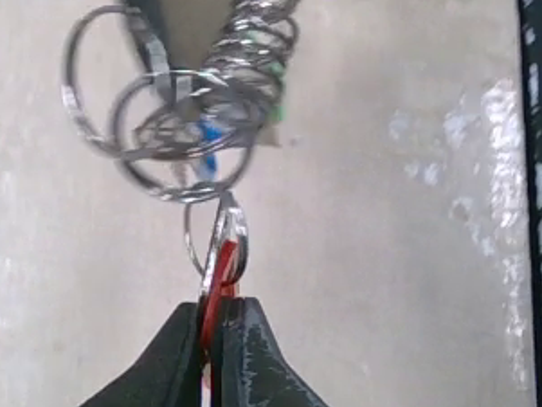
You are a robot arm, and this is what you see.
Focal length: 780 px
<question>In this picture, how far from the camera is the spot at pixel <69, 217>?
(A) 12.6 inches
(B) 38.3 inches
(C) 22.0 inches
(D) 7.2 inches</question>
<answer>(A)</answer>
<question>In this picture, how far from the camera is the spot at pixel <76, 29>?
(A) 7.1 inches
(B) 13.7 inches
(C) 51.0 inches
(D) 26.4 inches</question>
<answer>(B)</answer>
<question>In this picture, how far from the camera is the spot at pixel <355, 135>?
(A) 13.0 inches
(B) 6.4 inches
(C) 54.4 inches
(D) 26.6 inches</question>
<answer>(A)</answer>
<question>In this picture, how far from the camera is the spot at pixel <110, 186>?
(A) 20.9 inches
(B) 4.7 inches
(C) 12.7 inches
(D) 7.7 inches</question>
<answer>(C)</answer>
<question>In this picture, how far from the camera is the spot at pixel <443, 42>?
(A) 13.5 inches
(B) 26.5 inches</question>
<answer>(A)</answer>
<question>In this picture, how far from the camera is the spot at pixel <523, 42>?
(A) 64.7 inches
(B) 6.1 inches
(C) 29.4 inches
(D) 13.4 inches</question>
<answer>(D)</answer>
